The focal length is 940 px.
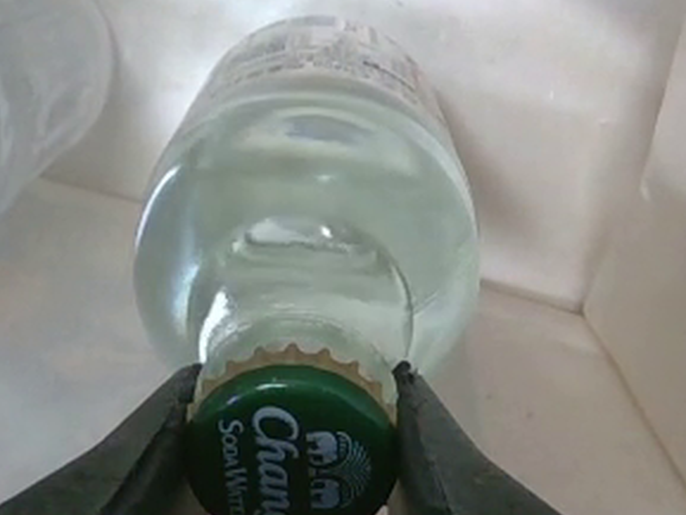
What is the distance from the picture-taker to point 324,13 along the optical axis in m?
0.277

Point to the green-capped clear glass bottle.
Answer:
[309, 219]

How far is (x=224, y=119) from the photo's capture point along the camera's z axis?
6.88 inches

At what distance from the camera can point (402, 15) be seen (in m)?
0.277

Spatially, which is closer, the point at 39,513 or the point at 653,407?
the point at 39,513

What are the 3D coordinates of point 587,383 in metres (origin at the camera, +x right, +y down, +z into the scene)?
(0.068, 0.035, 0.260)

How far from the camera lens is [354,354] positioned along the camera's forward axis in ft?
0.431

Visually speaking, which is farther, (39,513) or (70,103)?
(70,103)

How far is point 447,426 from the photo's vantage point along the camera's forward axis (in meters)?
0.126

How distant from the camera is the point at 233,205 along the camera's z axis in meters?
0.169

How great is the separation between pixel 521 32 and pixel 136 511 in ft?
0.727

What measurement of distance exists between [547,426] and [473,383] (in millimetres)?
24

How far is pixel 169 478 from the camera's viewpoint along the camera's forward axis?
4.08 inches

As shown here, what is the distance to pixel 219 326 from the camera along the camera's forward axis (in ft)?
0.494

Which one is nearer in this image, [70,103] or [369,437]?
[369,437]

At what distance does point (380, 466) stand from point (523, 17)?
0.189 m

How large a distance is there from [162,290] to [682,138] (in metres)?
0.129

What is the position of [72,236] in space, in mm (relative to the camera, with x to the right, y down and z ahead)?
(-77, -6, 266)
